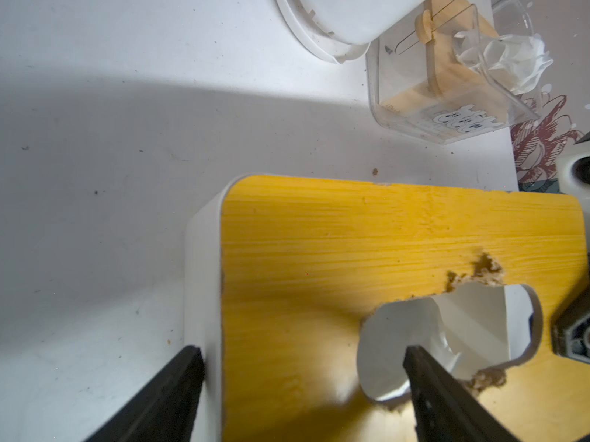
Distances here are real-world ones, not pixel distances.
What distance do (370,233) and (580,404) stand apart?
147 millimetres

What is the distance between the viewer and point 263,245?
8.0 cm

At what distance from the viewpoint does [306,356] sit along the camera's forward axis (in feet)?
0.269

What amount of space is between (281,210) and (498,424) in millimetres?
78

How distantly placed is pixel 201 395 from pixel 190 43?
192mm

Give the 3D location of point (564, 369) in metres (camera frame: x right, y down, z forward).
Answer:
(0.136, 0.070, 0.120)

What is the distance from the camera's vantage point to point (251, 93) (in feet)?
0.631

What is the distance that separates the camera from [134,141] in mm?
149

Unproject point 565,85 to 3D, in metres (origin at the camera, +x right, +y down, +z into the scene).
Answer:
(0.587, -0.275, 0.503)

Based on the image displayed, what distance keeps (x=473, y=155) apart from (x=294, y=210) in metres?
0.464

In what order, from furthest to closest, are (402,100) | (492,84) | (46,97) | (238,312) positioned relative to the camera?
(402,100), (492,84), (46,97), (238,312)

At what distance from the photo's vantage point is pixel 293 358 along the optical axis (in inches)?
3.19

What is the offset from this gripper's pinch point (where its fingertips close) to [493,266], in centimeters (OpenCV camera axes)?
(8.6, -2.9, 1.4)

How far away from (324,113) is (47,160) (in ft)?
0.636

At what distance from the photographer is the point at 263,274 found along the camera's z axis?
8.0cm

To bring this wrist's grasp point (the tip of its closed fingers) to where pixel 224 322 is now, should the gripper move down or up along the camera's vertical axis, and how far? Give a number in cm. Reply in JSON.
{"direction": "up", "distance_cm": 2.0}

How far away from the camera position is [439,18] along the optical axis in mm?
205

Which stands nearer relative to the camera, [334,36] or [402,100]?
[334,36]

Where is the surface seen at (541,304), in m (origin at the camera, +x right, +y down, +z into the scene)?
(0.126, 0.040, 0.122)

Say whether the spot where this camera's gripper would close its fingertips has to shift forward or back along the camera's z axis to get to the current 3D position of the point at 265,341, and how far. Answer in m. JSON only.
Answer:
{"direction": "back", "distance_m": 0.017}

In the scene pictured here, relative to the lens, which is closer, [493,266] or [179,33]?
[493,266]

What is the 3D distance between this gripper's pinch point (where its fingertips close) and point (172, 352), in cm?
9.9

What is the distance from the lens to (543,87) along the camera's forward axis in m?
0.533

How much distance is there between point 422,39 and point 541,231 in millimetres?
177

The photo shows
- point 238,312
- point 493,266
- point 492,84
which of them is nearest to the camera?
point 238,312

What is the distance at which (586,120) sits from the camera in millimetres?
487
